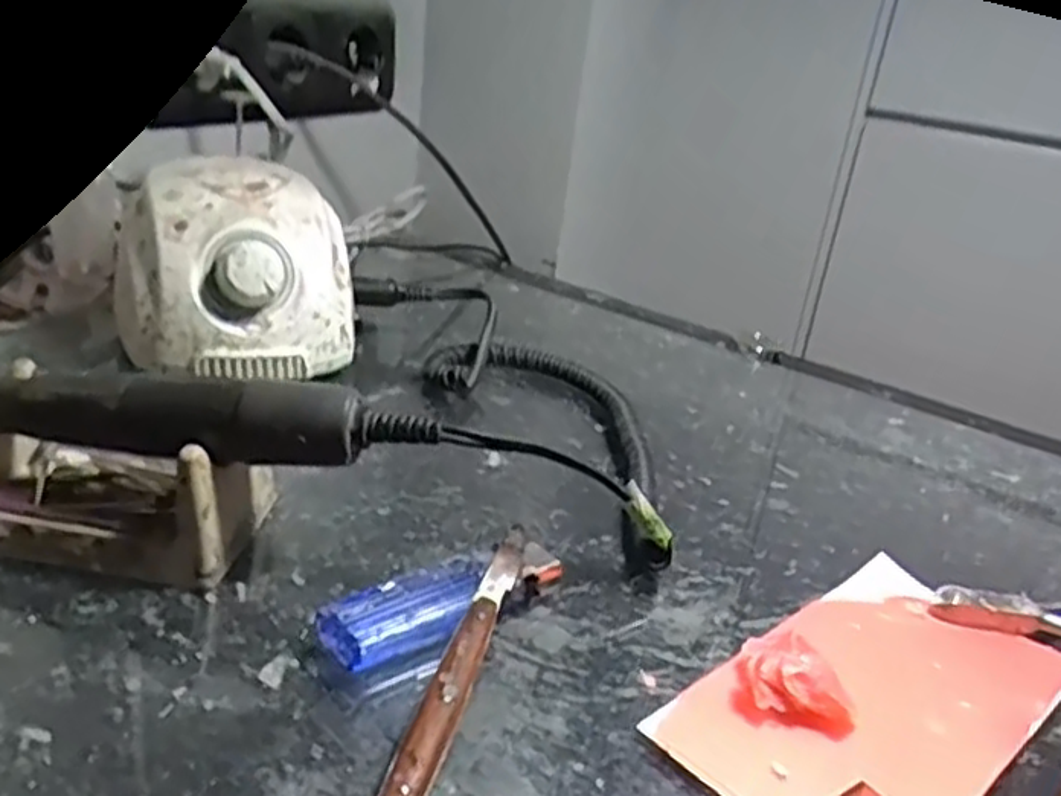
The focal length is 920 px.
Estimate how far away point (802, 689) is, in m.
0.270
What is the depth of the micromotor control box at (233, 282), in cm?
45.6
